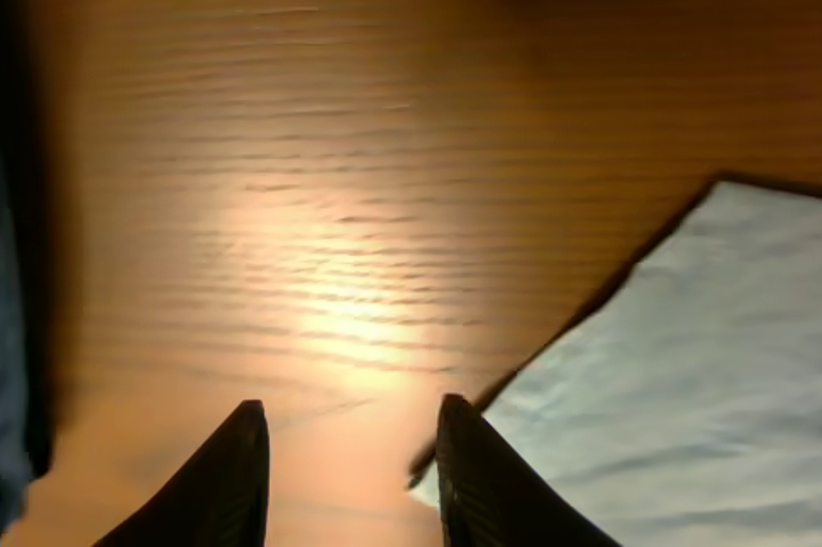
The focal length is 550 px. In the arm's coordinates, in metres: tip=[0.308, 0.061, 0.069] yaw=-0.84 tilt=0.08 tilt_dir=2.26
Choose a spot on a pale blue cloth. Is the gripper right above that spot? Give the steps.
Pale blue cloth: pixel (729, 359)
Where the gripper would land: (372, 240)
Error right in the image ≈ 0.115 m
Error up in the image ≈ -0.036 m
Image right, in the arm's axes = (cos(yaw), sin(yaw)) = (cos(-0.84), sin(-0.84)) = (0.667, -0.745)
Image up, in the arm's axes = (-sin(yaw), cos(yaw)) = (0.745, 0.667)
Move = error right * image right + error up * image up = 0.115 * (0.667, -0.745) + (-0.036) * (0.745, 0.667) = (0.050, -0.110) m
Target = tip + move = (0.308, 0.061) + (0.050, -0.110) = (0.358, -0.049) m
Distance to move = sqrt(0.050^2 + (-0.110)^2) = 0.121 m
Lined up (within 0.02 m)? 0.121 >= 0.02, so no
